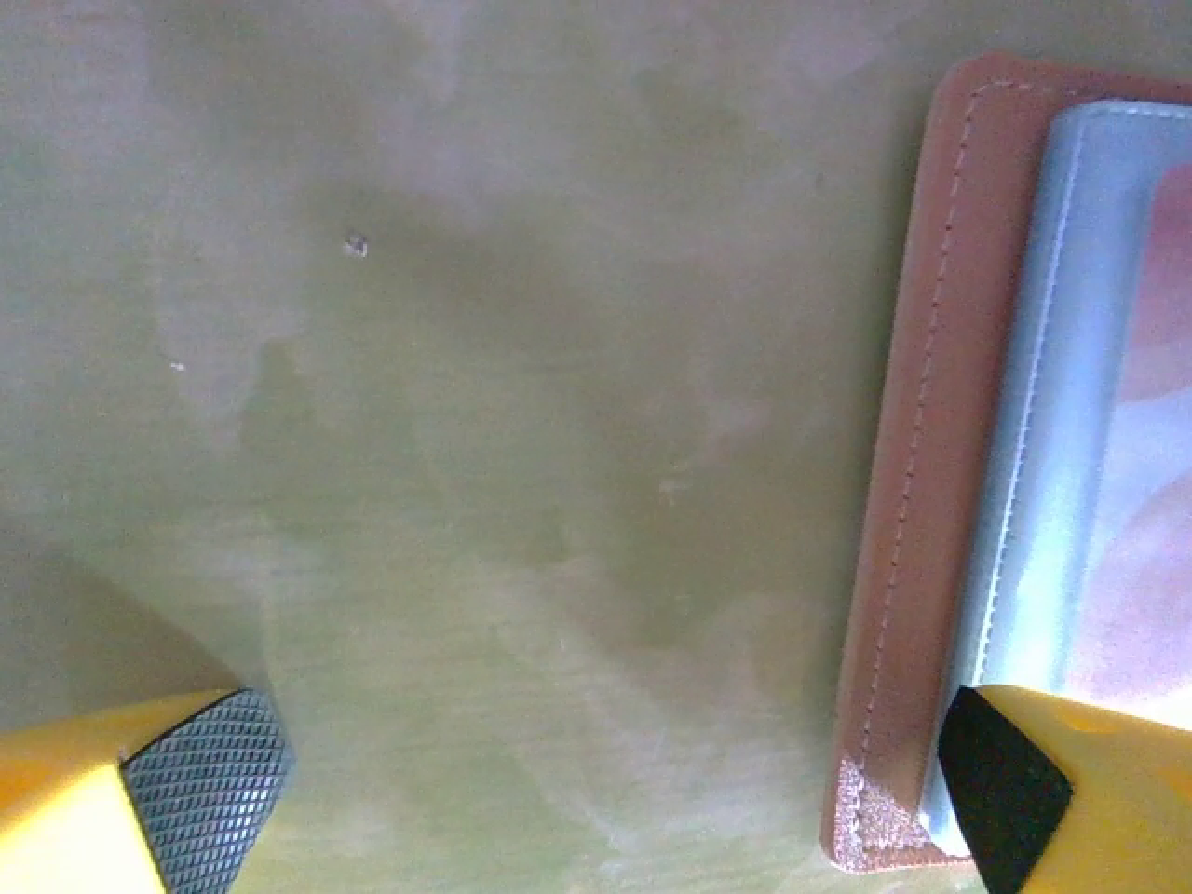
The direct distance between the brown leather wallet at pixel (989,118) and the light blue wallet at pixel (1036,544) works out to 5 cm.
